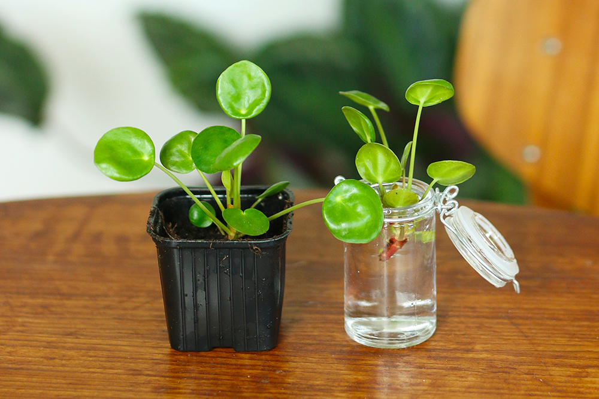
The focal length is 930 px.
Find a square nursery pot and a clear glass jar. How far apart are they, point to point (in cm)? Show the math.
Square nursery pot: at (219, 273), depth: about 46.8 cm
Clear glass jar: at (395, 278), depth: about 48.1 cm
Gap in the image plane: about 9.0 cm
Depth gap = 48.1 - 46.8 = 1.3 cm
Total distance = sqrt(gap in the image plane^2 + depth gap^2) = sqrt(9.0^2 + 1.3^2) = 9.1 cm
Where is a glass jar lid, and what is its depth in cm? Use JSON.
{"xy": [482, 246], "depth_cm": 47.2}
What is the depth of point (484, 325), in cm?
50.8
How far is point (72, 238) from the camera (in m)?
0.627
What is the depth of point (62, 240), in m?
0.623
